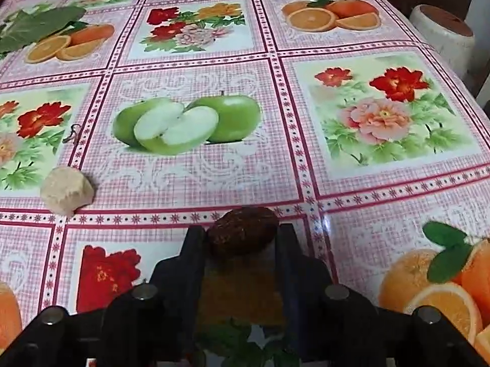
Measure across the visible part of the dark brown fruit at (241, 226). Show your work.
Real size ≈ 1.9 cm
Endpoints: (238, 208), (248, 255)
Size in the image = √((248 − 238)² + (255 − 208)²) = 48 px
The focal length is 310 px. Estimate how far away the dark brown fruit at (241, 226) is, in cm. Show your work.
Depth = focal length × real size / size in the image = 310 × 1.9 / 48 = 12.3 cm
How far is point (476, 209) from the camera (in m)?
0.112
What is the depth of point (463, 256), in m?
0.101
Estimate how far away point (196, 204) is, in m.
0.132
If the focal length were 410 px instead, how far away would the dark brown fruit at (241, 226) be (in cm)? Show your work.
Depth = focal length × real size / size in the image = 410 × 1.9 / 48 = 16.2 cm
